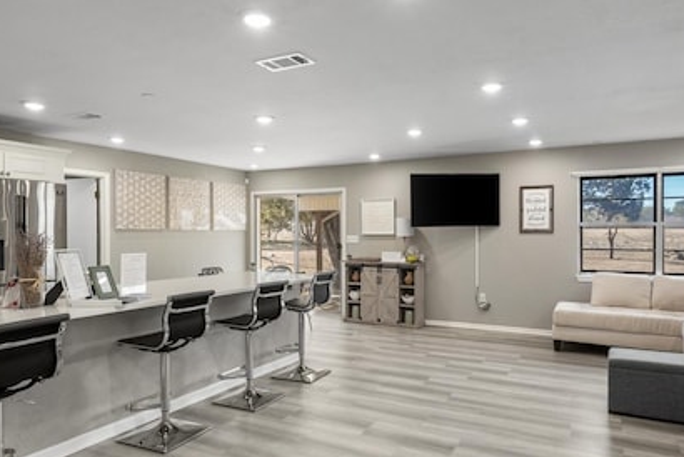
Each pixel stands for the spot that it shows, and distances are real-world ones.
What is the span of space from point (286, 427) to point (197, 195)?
5.53 meters

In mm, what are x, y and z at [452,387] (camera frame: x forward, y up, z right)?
(4557, -1454, 1015)

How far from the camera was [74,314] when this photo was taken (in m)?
2.92

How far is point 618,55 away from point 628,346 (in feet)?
11.6

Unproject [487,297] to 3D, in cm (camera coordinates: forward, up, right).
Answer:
(735, -102, 214)

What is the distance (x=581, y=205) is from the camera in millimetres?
6848

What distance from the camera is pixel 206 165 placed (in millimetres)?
8606

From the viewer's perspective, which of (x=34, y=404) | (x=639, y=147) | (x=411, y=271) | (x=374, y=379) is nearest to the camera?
(x=34, y=404)

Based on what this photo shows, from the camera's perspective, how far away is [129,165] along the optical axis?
731 cm

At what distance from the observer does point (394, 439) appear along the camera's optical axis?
341cm

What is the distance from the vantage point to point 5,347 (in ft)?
7.81

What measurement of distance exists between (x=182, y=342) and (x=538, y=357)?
4054 mm

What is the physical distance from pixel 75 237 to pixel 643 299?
288 inches

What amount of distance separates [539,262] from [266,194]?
4.91m

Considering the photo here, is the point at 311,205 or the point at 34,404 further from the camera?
the point at 311,205

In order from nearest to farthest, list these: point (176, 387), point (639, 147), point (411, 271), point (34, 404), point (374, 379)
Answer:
point (34, 404)
point (176, 387)
point (374, 379)
point (639, 147)
point (411, 271)

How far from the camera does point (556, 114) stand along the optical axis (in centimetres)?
504

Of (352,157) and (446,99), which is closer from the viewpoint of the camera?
(446,99)

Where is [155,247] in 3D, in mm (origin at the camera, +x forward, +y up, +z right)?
(7671, -295, -2789)

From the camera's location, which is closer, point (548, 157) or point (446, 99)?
point (446, 99)

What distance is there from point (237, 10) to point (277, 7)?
23 cm

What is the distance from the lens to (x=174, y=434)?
3.47m

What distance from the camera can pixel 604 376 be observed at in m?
4.92
